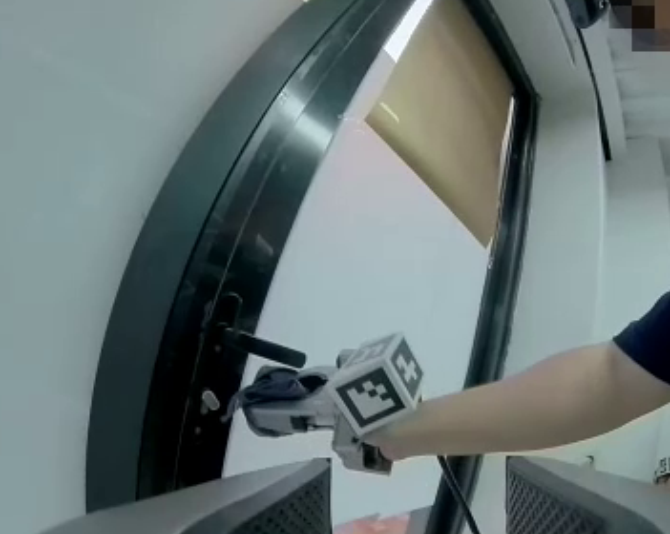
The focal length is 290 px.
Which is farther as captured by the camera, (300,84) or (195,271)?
(300,84)

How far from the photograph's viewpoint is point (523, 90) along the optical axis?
1088 mm

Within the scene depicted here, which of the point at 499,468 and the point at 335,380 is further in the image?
the point at 499,468

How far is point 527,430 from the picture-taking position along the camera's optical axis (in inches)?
8.41

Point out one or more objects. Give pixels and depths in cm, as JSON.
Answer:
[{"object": "handle", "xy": [266, 348], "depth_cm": 36.9}]

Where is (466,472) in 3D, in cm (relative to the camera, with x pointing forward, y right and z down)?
(68.6, 39.0, 64.2)

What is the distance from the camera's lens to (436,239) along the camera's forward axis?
0.70 meters

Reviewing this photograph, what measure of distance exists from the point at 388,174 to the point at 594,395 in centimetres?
55.0

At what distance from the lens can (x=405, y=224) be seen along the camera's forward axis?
637 millimetres

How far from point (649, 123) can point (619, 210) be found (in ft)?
2.03

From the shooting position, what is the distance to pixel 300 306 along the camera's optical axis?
1.595 feet

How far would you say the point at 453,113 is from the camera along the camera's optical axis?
2.474ft

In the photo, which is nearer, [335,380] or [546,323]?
[335,380]

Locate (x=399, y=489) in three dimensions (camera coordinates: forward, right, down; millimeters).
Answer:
(569, 136, 551)

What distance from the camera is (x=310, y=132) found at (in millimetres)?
480

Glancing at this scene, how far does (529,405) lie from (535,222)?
37.36 inches

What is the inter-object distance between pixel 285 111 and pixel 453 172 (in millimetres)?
494

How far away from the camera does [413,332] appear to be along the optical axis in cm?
63.9
